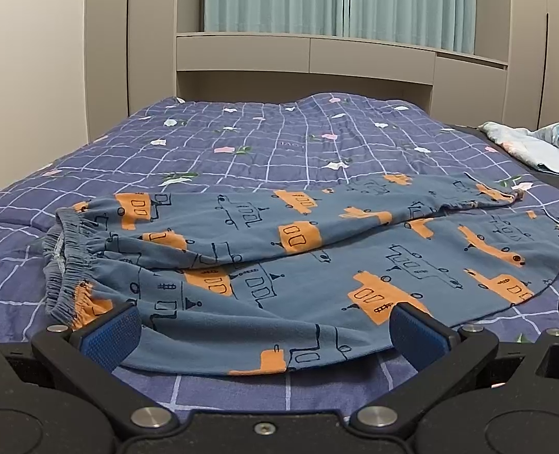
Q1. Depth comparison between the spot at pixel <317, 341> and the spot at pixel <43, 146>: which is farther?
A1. The spot at pixel <43, 146>

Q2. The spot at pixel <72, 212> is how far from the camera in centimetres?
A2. Approx. 38 cm

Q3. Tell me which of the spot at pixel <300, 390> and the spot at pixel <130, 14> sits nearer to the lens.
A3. The spot at pixel <300, 390>

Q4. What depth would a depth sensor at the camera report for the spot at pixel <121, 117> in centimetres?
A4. Approx. 196 cm

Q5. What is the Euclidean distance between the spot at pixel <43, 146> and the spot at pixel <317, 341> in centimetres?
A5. Approx. 182 cm

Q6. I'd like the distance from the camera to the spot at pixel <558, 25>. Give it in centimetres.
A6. Approx. 161 cm

